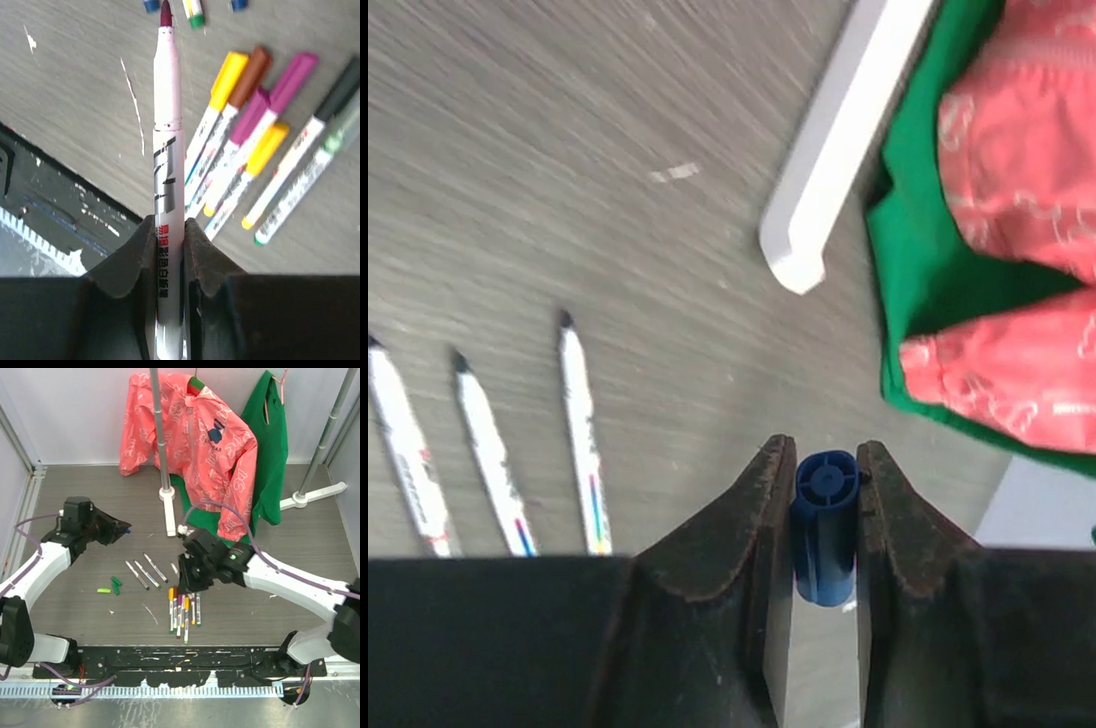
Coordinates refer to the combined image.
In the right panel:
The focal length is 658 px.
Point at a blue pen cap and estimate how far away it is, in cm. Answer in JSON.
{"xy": [823, 524], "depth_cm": 12.2}
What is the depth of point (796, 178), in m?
0.306
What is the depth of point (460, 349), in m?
0.223
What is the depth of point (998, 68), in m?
0.357
